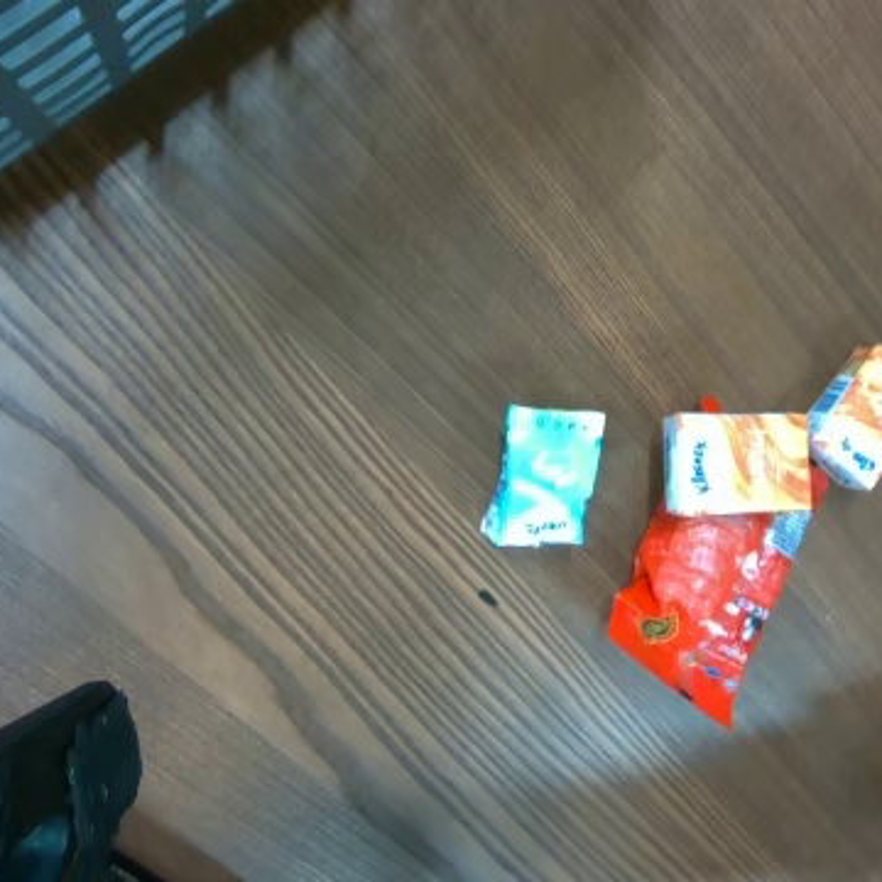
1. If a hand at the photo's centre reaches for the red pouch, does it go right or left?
Right.
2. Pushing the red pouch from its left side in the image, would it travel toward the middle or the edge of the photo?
The edge.
